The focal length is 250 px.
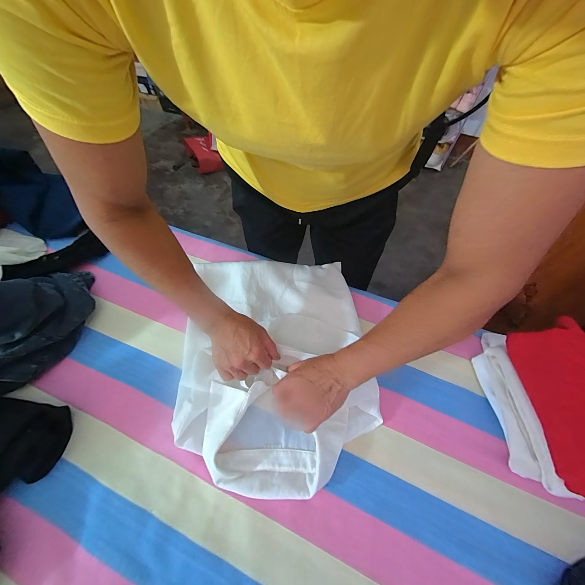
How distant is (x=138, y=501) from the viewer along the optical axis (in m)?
0.32

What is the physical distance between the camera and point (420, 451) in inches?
14.03

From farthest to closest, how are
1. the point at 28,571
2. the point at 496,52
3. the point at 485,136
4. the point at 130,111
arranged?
the point at 28,571 > the point at 130,111 > the point at 485,136 > the point at 496,52

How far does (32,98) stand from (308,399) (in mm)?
379

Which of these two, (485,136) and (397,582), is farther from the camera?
(397,582)

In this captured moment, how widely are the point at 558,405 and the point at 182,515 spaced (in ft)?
1.64

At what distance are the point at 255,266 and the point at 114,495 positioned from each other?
399mm

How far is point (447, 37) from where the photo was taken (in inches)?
5.55

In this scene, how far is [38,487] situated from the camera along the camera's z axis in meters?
0.32

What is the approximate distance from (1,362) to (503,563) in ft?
2.32

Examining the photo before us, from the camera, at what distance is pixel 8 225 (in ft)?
1.78

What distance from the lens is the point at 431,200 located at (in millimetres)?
1366

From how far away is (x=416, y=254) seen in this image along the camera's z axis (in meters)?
1.27

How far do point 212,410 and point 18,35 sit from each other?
40.0 centimetres

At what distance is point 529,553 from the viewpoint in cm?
29.8

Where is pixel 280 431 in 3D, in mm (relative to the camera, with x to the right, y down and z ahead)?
(-18, 208, 367)

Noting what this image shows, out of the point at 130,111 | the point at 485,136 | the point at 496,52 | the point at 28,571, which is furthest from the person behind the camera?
the point at 28,571

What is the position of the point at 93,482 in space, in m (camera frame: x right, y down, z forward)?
(-0.268, 0.256, 0.331)

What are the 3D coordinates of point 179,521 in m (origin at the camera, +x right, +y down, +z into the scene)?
(-0.143, 0.291, 0.313)

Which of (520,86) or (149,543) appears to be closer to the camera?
(520,86)

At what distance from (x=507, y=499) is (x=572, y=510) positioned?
0.09 meters

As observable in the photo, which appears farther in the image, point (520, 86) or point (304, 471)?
point (304, 471)

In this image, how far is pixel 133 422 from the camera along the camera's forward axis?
0.38m
